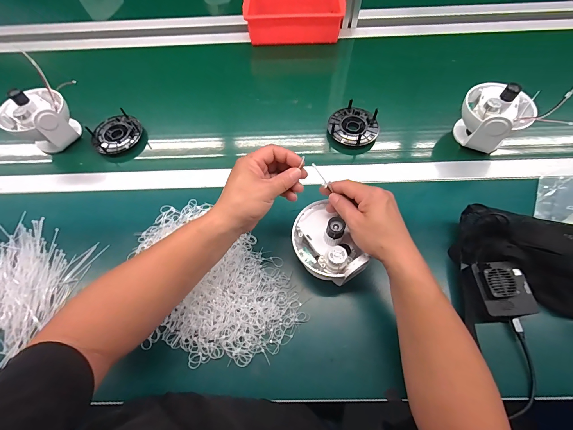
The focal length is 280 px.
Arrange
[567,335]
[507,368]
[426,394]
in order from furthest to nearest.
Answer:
1. [567,335]
2. [507,368]
3. [426,394]

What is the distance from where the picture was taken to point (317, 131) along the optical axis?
607 mm

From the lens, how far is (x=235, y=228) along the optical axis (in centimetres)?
35.0

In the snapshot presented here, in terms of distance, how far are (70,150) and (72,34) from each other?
42.0 cm

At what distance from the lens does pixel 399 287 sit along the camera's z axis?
33.4 cm

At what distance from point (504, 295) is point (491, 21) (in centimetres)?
76.7

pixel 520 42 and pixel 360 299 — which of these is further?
pixel 520 42

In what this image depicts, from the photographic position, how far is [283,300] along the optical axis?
0.437m

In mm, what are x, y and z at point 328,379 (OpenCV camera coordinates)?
(59, 228, 389)

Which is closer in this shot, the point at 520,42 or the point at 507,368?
the point at 507,368

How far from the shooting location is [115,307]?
0.311 metres

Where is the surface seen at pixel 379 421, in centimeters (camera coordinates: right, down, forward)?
(16.9, 37.8, 51.4)

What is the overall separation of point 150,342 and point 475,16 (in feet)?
3.562

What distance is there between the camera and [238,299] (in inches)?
16.76

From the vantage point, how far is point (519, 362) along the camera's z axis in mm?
395

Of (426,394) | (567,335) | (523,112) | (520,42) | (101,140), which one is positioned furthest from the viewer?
(520,42)

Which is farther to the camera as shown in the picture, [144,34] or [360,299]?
[144,34]

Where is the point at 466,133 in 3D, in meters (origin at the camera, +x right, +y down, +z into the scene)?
(0.358, -0.162, 0.560)

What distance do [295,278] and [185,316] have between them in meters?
0.177

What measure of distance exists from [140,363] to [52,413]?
19.1cm

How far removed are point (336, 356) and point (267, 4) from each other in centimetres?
85.4

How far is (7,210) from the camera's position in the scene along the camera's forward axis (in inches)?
20.66

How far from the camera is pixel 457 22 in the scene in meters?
0.760
